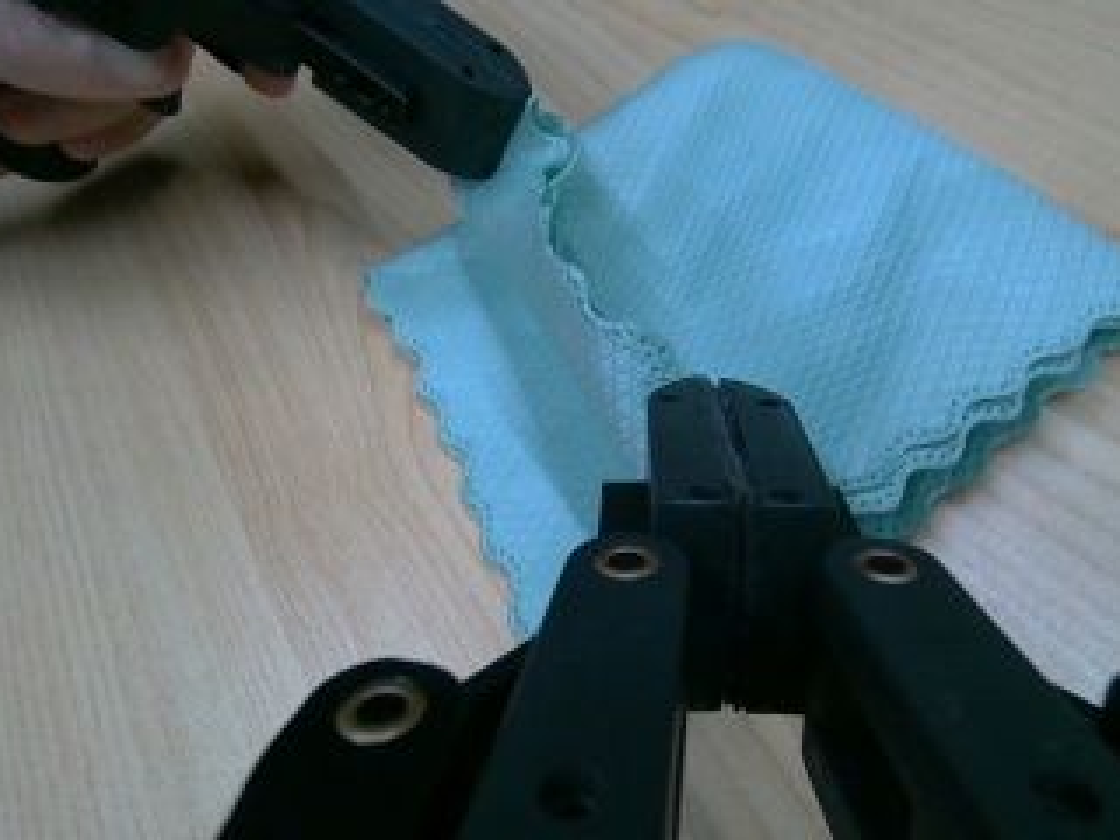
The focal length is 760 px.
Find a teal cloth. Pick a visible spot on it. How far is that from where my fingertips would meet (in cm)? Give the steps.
Where the fingertips would meet: at (710, 464), depth ≈ 11.2 cm
Teal cloth: at (750, 236), depth ≈ 16.0 cm
Forward = object depth − fingertip depth = 16.0 − 11.2 = 4.8 cm
Right of the fingertips ≈ 1.2 cm
Down from the fingertips ≈ -4.5 cm
Distance = √(forward² + right² + down²) = √(4.8² + 1.2² + (-4.5)²) = 6.7 cm
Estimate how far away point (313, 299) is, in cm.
18.5
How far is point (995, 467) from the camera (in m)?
0.123
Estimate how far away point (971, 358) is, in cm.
11.8
